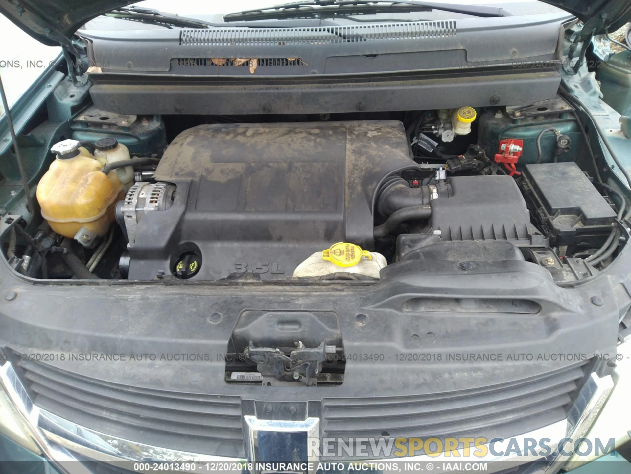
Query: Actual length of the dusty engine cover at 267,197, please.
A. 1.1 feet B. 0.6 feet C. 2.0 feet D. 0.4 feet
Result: C
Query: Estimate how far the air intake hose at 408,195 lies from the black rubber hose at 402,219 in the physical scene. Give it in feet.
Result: 0.2 feet.
